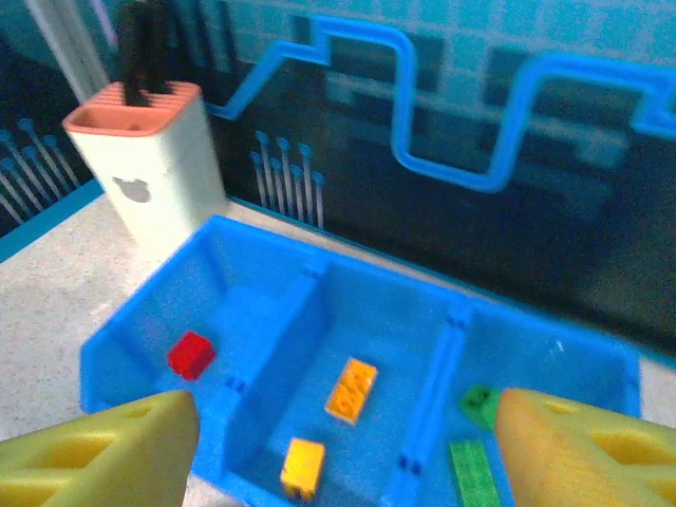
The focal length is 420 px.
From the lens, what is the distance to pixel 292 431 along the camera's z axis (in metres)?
0.424

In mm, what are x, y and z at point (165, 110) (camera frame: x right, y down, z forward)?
(-210, -178, 495)

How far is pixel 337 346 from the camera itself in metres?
0.489

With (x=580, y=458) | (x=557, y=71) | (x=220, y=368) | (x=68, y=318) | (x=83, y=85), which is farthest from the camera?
(x=83, y=85)

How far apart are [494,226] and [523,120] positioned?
0.134 meters

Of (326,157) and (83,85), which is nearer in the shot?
(326,157)

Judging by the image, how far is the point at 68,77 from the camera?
0.662m

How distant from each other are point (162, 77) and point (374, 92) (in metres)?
0.267

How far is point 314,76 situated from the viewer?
483mm

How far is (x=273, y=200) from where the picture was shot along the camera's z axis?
67.3cm

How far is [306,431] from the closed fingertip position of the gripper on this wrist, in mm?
362

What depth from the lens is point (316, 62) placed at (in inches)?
18.52

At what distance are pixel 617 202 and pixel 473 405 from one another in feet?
0.805

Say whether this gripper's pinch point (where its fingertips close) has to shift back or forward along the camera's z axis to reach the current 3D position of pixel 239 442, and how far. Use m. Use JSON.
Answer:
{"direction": "forward", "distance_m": 0.264}

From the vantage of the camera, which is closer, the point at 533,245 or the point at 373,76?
the point at 373,76

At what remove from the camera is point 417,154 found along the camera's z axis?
0.480 metres

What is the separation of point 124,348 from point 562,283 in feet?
1.614

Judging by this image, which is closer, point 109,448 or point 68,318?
point 109,448

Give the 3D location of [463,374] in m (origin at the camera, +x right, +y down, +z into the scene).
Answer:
(0.137, 0.130, 0.458)

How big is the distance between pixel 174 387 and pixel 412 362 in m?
0.271

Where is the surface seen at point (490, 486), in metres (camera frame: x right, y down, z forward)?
(0.135, 0.204, 0.365)

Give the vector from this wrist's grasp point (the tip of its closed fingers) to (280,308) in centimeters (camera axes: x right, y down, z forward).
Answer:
(-5.8, 1.5, 30.6)

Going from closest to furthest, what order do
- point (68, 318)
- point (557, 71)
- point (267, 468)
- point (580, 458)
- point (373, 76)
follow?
point (580, 458)
point (557, 71)
point (267, 468)
point (373, 76)
point (68, 318)

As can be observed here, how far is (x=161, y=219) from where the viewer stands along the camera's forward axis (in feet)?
1.829

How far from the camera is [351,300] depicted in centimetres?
47.0

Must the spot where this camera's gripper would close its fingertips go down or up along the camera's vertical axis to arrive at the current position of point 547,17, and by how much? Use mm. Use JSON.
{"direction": "up", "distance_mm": 231}

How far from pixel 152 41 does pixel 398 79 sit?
29.2cm
